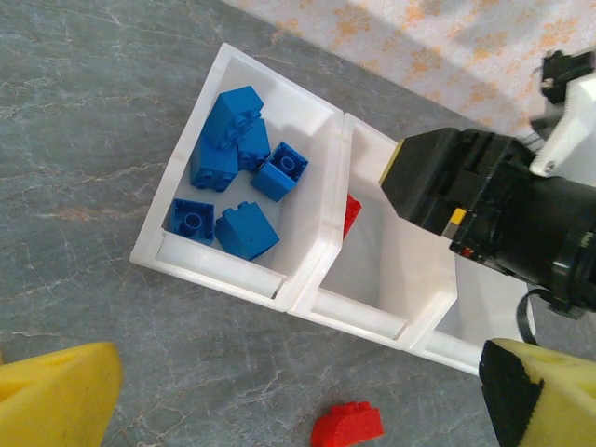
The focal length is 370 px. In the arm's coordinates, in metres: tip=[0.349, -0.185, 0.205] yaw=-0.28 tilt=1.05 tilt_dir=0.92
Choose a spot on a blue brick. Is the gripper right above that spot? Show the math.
Blue brick: pixel (235, 112)
Where the gripper would land: (146, 396)
Offset right in the picture ≈ 0.011 m
Offset up in the picture ≈ 0.184 m
Picture right, in the arm's axes = (cos(yaw), sin(yaw)) = (cos(-0.28), sin(-0.28)) = (0.961, -0.276)
Picture up, in the arm's axes = (-sin(yaw), cos(yaw)) = (0.276, 0.961)
Move = offset right · picture right + offset up · picture up = 0.011 · (0.961, -0.276) + 0.184 · (0.276, 0.961) = (0.061, 0.174) m
Goal = tip + move = (0.349, -0.185) + (0.061, 0.174) = (0.410, -0.011) m
Length of the move = √(0.061² + 0.174²) = 0.184 m
Lined up (within 0.02 m)? 0.184 ≥ 0.02, so no
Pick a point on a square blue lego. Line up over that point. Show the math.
Square blue lego: pixel (245, 233)
Where the gripper would land: (146, 396)
Offset right in the picture ≈ 0.046 m
Offset up in the picture ≈ 0.115 m
Picture right, in the arm's axes = (cos(yaw), sin(yaw)) = (cos(-0.28), sin(-0.28)) = (0.961, -0.276)
Picture up, in the arm's axes = (-sin(yaw), cos(yaw)) = (0.276, 0.961)
Move = offset right · picture right + offset up · picture up = 0.046 · (0.961, -0.276) + 0.115 · (0.276, 0.961) = (0.076, 0.098) m
Goal = tip + move = (0.349, -0.185) + (0.076, 0.098) = (0.425, -0.087) m
Length of the move = √(0.076² + 0.098²) = 0.124 m
Already lined up (within 0.02 m)? 0.124 ≥ 0.02, so no
